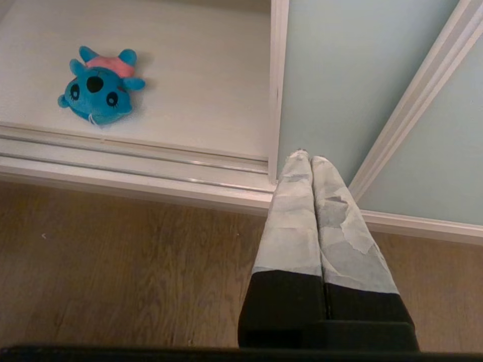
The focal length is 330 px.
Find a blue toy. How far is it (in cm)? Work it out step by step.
Pixel: (96, 98)
Edge pixels: (70, 64), (129, 95)
Span in the image = √((129 − 70)² + (95 − 64)²) = 67 px
Real span ≈ 13.8 cm
Distance = focal length × real span / span in the image = 330 × 13.8 / 67 = 68.0 cm
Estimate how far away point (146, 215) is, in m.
0.691
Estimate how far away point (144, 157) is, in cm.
67.0
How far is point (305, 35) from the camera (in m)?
0.323
